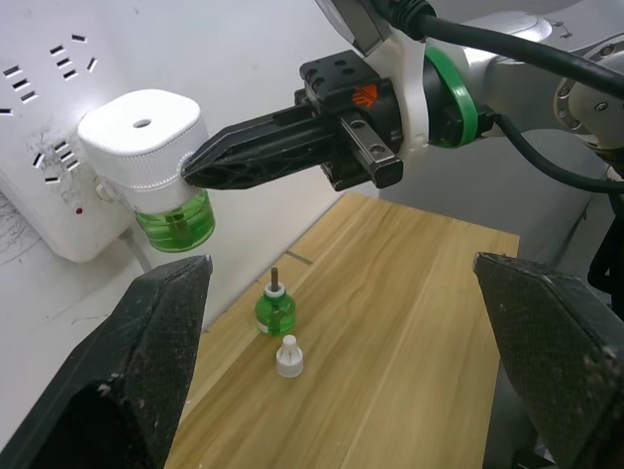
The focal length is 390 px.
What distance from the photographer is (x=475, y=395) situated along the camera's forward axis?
0.379m

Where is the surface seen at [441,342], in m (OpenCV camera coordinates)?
(0.142, 0.119, 0.431)

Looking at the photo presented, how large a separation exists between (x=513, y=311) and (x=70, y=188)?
0.227 m

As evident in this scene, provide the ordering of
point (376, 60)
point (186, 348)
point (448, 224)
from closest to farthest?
1. point (186, 348)
2. point (376, 60)
3. point (448, 224)

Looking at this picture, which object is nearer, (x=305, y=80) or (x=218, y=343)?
(x=305, y=80)

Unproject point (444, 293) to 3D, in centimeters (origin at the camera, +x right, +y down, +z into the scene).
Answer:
(16.9, 7.5, 50.1)

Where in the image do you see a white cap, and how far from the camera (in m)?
(289,357), 0.375 m

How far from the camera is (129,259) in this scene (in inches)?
12.55

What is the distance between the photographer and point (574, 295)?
0.231ft

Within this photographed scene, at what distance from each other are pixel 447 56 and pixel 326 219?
44.3 centimetres

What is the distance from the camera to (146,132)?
181 millimetres

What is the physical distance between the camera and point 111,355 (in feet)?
0.197

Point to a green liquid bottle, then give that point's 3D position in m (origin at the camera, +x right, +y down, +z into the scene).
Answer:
[175, 218], at (-0.071, -0.008, 0.204)

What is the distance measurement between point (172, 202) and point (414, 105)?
0.125 metres

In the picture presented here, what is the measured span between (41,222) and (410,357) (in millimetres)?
347

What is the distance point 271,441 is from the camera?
33.7 cm

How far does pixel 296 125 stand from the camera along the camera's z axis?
0.618ft

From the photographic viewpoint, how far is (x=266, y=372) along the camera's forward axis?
0.389 m

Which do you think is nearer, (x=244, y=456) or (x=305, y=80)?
(x=305, y=80)
